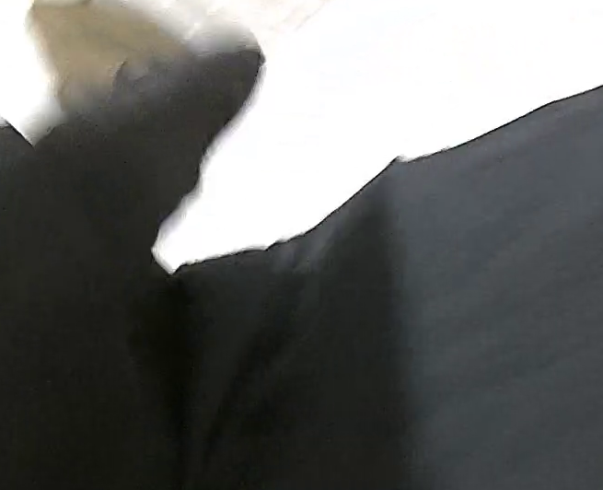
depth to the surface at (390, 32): 75.2cm
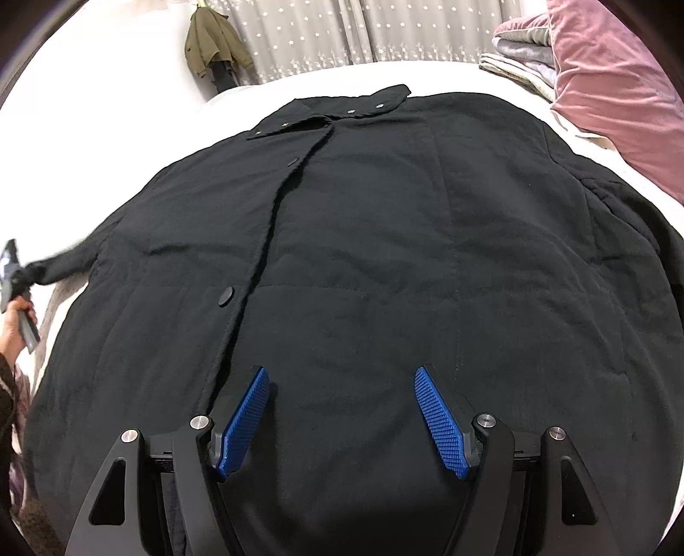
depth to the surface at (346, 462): 9.1cm
